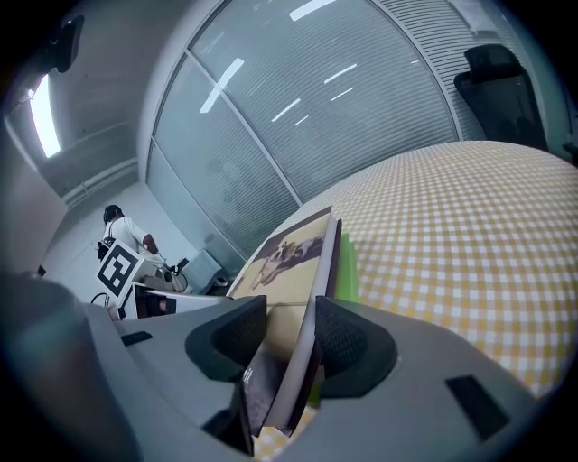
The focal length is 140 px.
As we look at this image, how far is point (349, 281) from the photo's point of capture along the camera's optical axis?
16.6cm

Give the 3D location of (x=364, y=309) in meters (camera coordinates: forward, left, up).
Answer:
(0.065, -0.042, -0.044)

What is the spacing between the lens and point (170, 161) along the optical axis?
3.747 feet

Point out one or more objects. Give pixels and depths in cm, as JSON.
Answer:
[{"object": "green book", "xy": [349, 269], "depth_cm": 17.9}]

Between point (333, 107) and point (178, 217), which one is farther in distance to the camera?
point (178, 217)

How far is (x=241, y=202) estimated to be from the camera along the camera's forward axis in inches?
44.74

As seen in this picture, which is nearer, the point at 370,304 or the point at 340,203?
the point at 370,304

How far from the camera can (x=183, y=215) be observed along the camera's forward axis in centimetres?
162.6

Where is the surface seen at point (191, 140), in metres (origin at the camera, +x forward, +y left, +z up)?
(0.915, 0.869, 0.798)

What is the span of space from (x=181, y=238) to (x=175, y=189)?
3.134 feet

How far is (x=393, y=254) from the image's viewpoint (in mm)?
174

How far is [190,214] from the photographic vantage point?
5.080 ft

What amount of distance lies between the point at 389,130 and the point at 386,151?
111 mm

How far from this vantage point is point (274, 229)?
1.190 metres

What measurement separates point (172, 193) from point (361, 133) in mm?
2122

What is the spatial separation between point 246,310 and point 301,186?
2.897 feet

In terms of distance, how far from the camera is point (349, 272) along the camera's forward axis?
6.88 inches

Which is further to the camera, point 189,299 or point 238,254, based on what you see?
point 238,254
